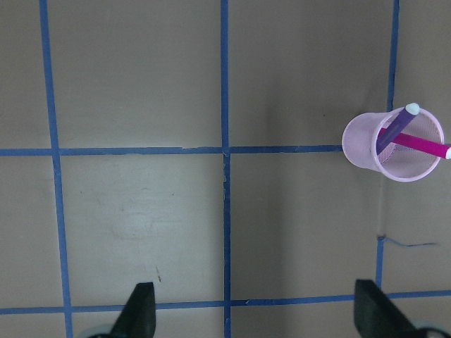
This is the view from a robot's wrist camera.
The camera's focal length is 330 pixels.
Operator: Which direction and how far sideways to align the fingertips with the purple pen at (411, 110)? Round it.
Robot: Estimate: 19cm to the right.
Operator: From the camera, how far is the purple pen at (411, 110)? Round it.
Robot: It's roughly 37cm from the lens.
